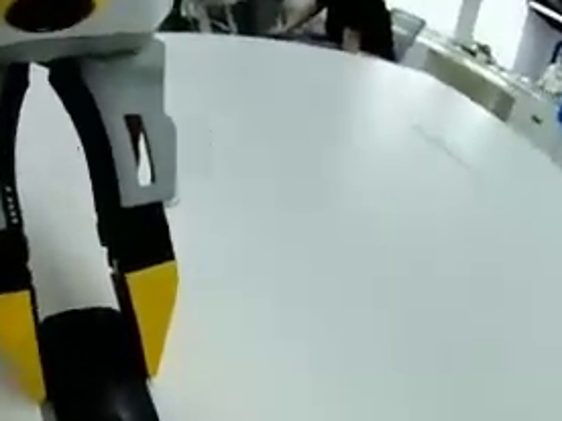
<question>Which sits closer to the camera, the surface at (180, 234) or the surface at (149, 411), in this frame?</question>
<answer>surface at (149, 411)</answer>
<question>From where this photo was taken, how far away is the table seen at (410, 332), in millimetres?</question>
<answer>234</answer>
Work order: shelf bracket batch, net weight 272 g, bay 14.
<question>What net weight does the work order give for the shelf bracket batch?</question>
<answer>The work order gives a net weight of 272 g.</answer>
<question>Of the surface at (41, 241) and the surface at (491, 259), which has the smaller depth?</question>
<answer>surface at (41, 241)</answer>
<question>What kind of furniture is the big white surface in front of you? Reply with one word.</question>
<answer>Table</answer>
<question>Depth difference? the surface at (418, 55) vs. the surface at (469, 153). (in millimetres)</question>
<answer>2074</answer>
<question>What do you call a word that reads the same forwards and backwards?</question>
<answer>A word that reads the same both ways is called a palindrome.</answer>
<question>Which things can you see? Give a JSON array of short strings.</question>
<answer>["gripper with yellow-tipped fingers", "black object between the fingers", "white table", "person in dark clothing", "counter in the background"]</answer>
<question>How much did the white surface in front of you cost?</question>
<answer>Can't tell from the photo.</answer>
